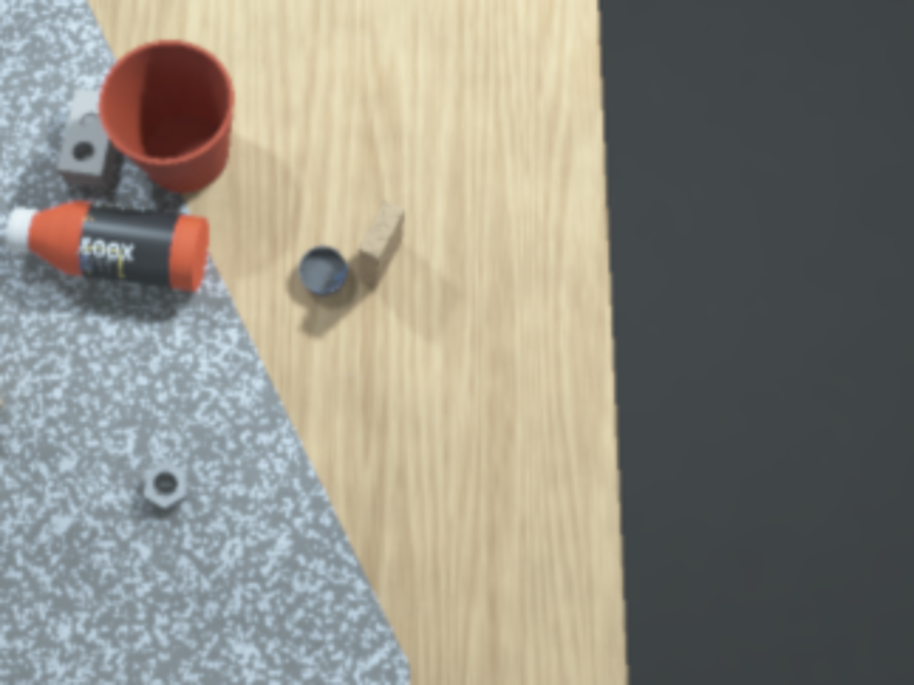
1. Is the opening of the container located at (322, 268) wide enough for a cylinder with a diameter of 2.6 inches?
No
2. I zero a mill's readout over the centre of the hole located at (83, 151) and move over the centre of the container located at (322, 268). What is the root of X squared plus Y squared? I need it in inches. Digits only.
7.2
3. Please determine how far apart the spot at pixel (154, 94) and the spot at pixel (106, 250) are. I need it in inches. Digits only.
4.6
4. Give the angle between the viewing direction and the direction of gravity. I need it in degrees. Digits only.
14
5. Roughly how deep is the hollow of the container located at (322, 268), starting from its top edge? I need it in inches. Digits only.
0.4
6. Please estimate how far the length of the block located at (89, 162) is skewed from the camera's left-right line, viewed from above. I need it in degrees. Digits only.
83
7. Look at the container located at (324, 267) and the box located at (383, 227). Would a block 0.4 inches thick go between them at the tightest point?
No
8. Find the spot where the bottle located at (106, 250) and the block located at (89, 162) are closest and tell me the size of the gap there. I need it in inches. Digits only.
0.8
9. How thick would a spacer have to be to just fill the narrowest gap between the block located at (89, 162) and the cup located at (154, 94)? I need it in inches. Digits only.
0.6
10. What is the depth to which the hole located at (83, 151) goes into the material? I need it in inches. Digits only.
0.5
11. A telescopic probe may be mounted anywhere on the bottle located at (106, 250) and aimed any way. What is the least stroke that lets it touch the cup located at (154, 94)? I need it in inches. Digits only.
0.8
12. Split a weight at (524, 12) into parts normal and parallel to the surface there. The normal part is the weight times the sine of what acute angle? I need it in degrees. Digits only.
90
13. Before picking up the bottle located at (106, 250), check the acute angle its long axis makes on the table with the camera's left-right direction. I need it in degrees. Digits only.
7
